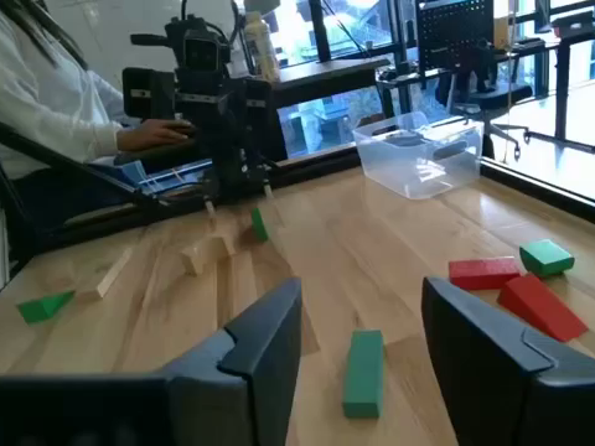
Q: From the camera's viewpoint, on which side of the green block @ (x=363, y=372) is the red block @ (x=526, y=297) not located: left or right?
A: Left.
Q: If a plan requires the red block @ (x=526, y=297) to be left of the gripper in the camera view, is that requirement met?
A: No.
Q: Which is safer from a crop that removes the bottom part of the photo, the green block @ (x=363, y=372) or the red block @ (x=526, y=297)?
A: The red block.
